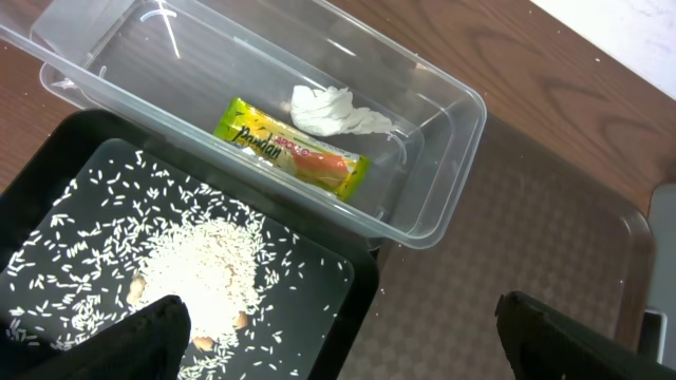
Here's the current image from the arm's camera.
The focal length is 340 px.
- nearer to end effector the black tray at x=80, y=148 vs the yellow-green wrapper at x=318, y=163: the yellow-green wrapper
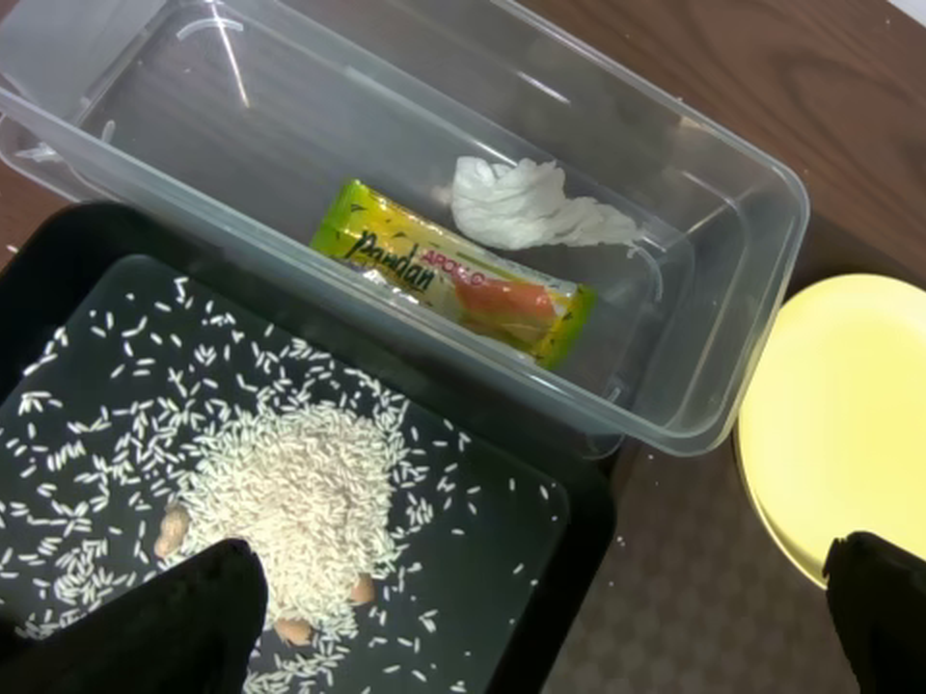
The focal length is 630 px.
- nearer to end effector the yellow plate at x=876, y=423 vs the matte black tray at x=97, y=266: the matte black tray
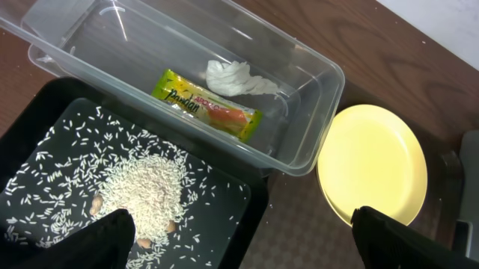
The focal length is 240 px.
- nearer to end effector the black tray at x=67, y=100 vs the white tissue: the white tissue
